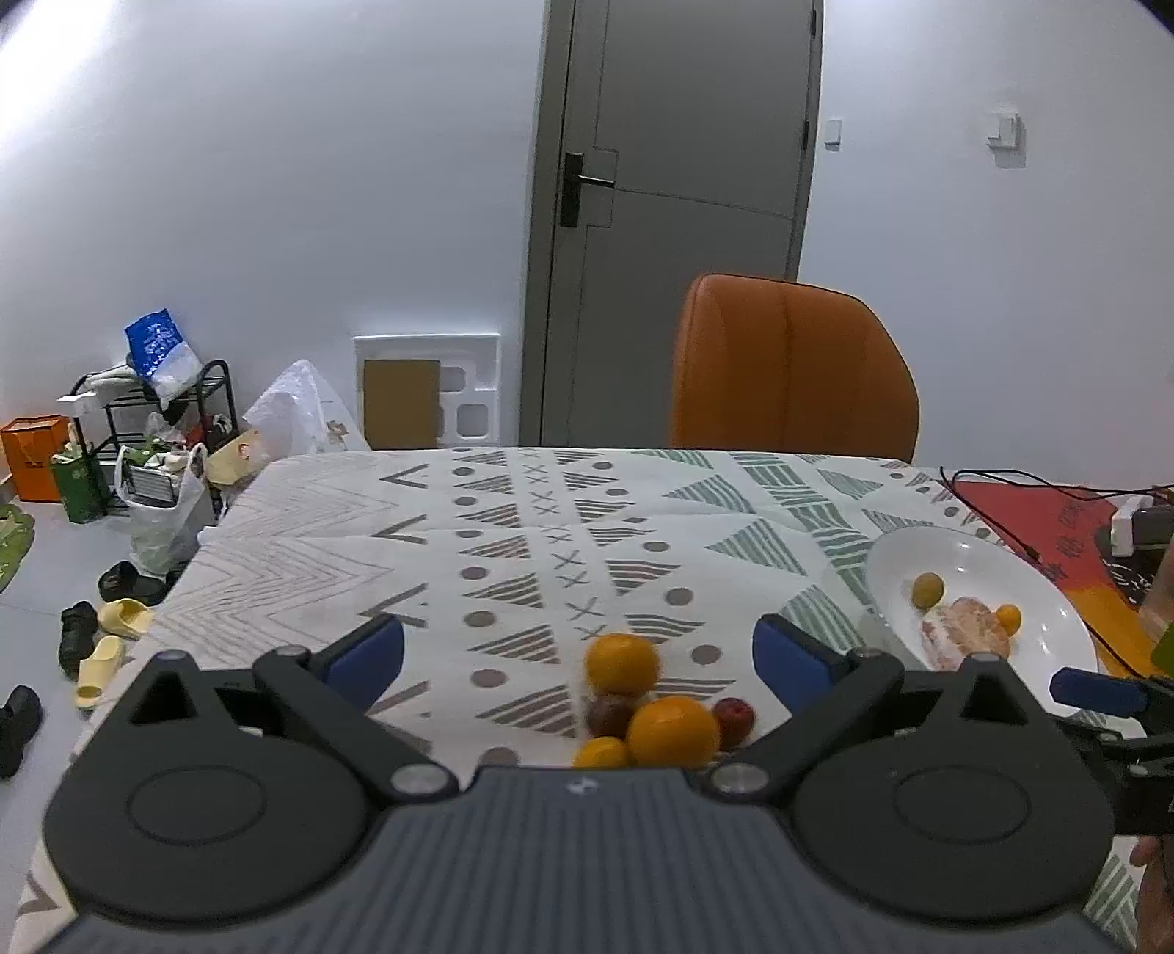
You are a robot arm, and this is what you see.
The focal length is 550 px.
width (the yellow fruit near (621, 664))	1.5 in.
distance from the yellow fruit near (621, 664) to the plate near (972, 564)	12.3 in.
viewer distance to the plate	14.0 in.
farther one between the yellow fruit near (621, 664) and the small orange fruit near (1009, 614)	The small orange fruit.
